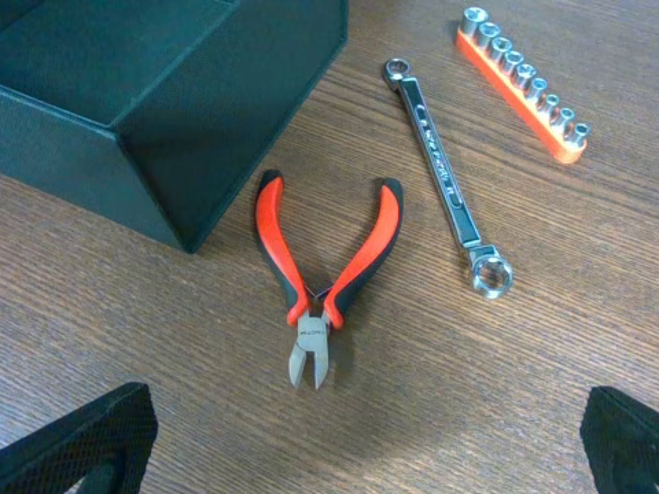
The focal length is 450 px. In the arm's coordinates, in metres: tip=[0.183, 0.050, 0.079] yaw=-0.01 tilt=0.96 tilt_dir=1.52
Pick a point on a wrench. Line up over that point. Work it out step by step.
Wrench: pixel (489, 266)
Where the gripper would land: (352, 453)
Error right in the picture ≈ 0.061 m
Error up in the picture ≈ 0.080 m
Picture right, in the arm's axes = (cos(yaw), sin(yaw)) = (cos(-0.01), sin(-0.01)) = (1.000, -0.010)
Picture up, in the arm's axes = (-sin(yaw), cos(yaw)) = (0.010, 1.000)
Move = error right · picture right + error up · picture up = 0.061 · (1.000, -0.010) + 0.080 · (0.010, 1.000) = (0.062, 0.079) m
Target = tip + move = (0.183, 0.050) + (0.062, 0.079) = (0.245, 0.129) m
Distance to move = √(0.062² + 0.079²) = 0.100 m
Lined up already (within 0.02 m)? 0.100 ≥ 0.02, so no
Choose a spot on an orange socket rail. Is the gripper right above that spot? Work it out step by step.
Orange socket rail: pixel (566, 151)
Where the gripper would land: (352, 453)
Error right in the picture ≈ 0.114 m
Error up in the picture ≈ 0.153 m
Picture right, in the arm's axes = (cos(yaw), sin(yaw)) = (cos(-0.01), sin(-0.01)) = (1.000, -0.010)
Picture up, in the arm's axes = (-sin(yaw), cos(yaw)) = (0.010, 1.000)
Move = error right · picture right + error up · picture up = 0.114 · (1.000, -0.010) + 0.153 · (0.010, 1.000) = (0.116, 0.152) m
Target = tip + move = (0.183, 0.050) + (0.116, 0.152) = (0.299, 0.202) m
Distance to move = √(0.116² + 0.152²) = 0.191 m
Lined up (within 0.02 m)? 0.191 ≥ 0.02, so no
